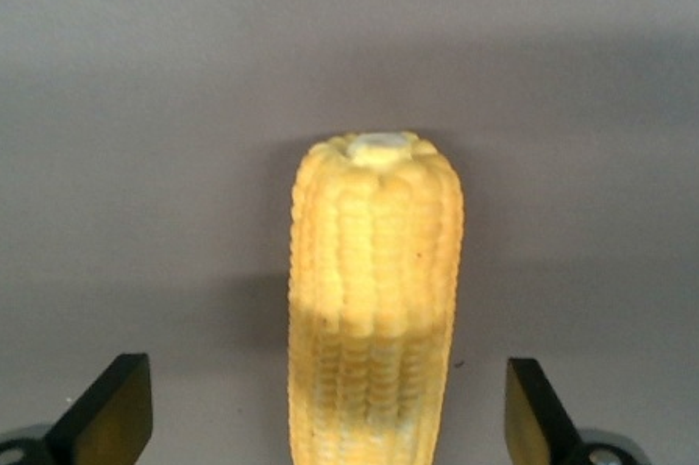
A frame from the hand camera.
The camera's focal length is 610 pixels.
What's the image-vertical offset of the corn at (373, 323) from the gripper's line in the wrist camera, in mm?
Answer:
13 up
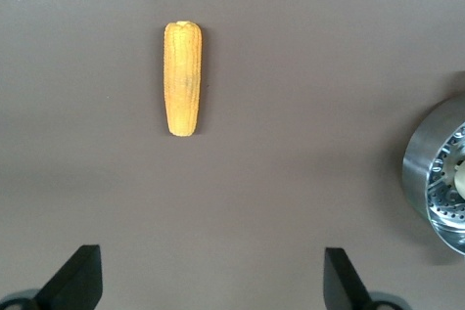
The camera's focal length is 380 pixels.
What's the image-vertical offset of the corn at (183, 78) from the gripper's line in the wrist camera, in mm?
Answer:
73 up
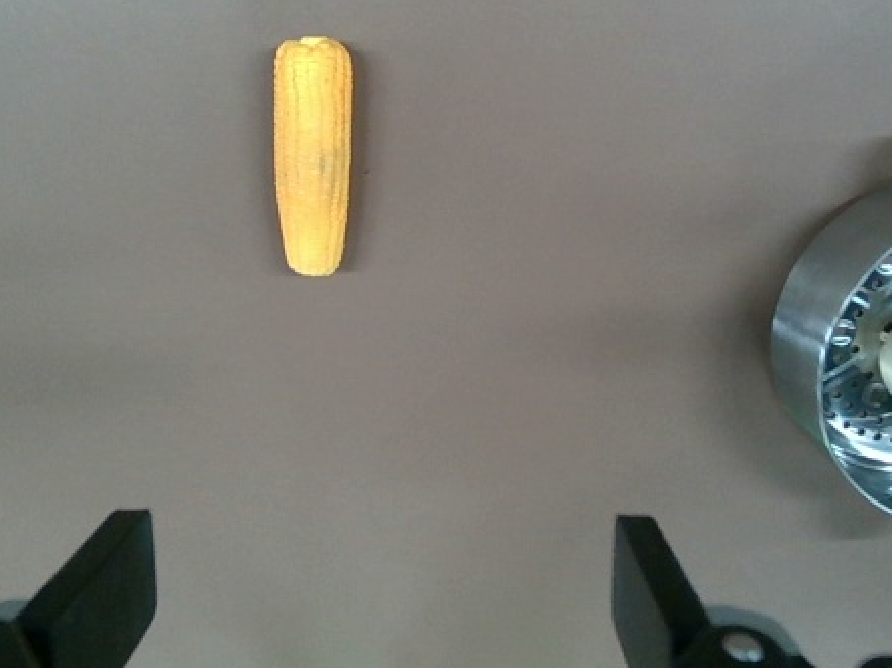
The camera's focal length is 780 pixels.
What's the image-vertical offset of the corn at (317, 156) from the gripper's line in the wrist camera, in mm?
Answer:
80 up
